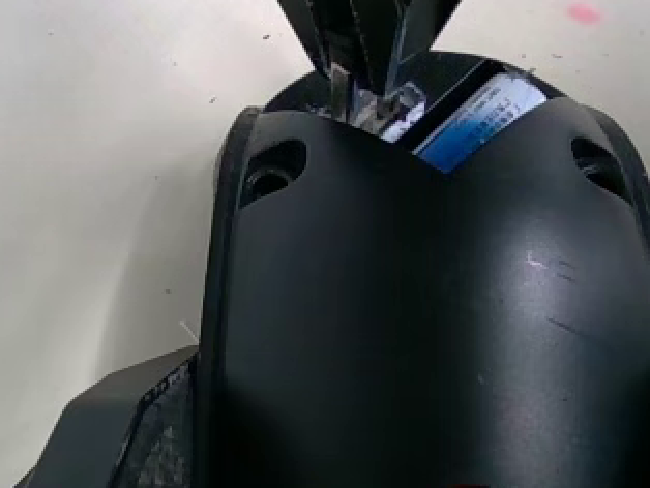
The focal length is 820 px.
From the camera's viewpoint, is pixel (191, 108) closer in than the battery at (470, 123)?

No

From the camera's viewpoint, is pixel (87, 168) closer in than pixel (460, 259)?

No

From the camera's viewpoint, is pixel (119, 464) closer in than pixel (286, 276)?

Yes

